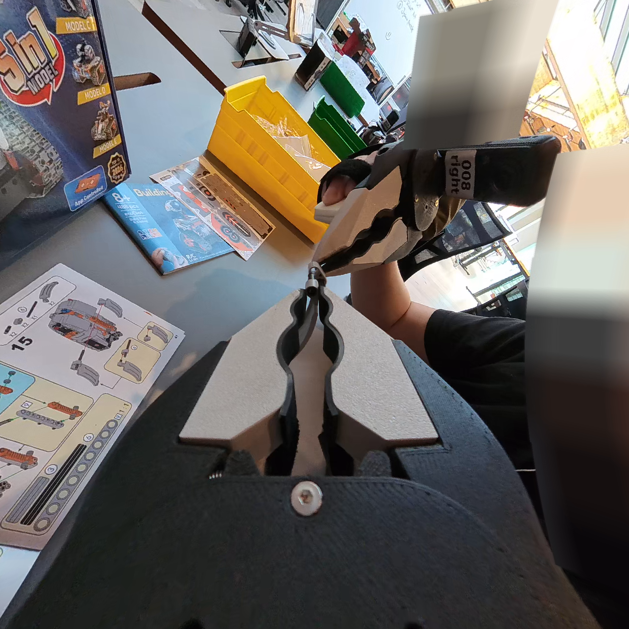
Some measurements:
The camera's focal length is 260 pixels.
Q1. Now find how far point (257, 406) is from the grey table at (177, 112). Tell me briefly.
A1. approx 585 millimeters

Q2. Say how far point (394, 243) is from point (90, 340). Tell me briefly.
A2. About 279 millimeters apart.

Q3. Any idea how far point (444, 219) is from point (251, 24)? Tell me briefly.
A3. It's about 934 millimeters.

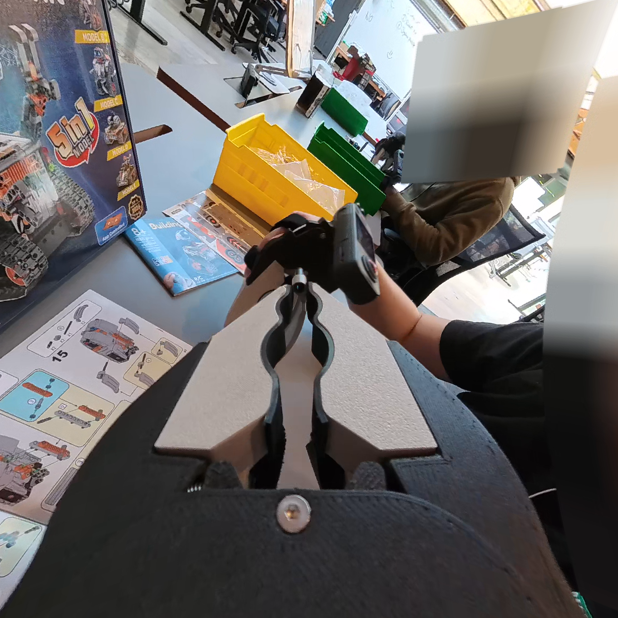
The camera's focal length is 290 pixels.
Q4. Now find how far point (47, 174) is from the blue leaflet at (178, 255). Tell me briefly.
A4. approx 173 millimeters

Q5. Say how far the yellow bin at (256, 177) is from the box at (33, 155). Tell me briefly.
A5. About 352 millimeters apart.

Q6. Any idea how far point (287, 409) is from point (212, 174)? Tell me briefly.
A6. It's about 475 millimeters.

